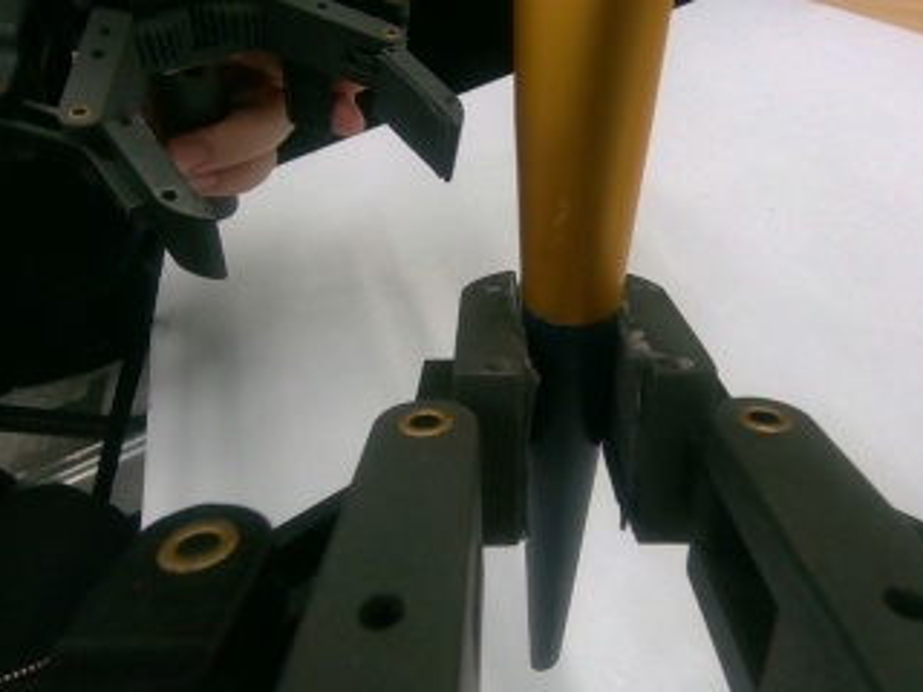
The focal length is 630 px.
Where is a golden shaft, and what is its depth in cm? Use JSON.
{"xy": [586, 41], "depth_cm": 6.5}
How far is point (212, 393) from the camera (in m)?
0.310
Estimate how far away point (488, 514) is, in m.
0.081
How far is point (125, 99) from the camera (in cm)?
16.5
